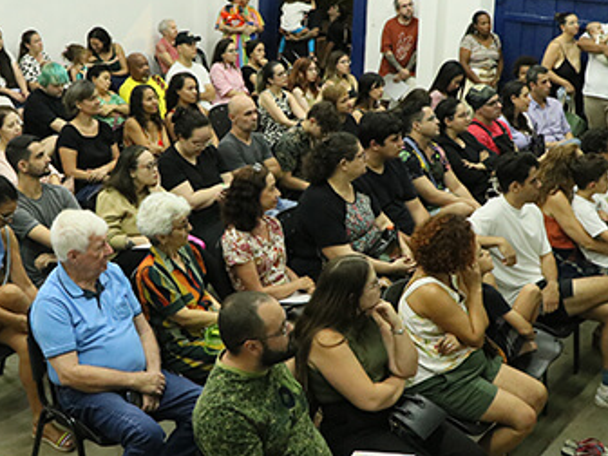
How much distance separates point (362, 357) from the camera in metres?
3.40

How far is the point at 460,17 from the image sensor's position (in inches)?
384

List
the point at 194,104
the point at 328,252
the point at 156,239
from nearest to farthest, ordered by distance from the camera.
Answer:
the point at 156,239 < the point at 328,252 < the point at 194,104

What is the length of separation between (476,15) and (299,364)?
6564 millimetres

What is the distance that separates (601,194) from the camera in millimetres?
5357

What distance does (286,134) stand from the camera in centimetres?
604

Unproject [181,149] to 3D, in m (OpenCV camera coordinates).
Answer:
(-0.69, -0.45, 5.25)

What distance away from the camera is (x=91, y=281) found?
3.60 m

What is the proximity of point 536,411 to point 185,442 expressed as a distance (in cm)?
150

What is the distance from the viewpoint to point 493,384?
3900 mm

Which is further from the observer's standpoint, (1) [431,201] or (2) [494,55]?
(2) [494,55]

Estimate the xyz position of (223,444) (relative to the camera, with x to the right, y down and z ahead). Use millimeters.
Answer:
(-248, 664, 2869)

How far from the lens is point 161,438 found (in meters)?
3.43

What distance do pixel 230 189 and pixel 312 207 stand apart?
1.79 feet

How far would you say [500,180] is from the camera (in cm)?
468

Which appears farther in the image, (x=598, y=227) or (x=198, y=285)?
(x=598, y=227)

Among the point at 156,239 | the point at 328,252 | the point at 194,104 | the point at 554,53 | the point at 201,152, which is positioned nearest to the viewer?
the point at 156,239

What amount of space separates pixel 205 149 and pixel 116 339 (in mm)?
2026

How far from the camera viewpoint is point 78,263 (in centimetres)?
352

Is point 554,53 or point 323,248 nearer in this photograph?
point 323,248

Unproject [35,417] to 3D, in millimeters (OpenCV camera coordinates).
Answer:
(-1261, 887, 4348)

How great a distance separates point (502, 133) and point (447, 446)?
354 cm

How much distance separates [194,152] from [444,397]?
86.8 inches
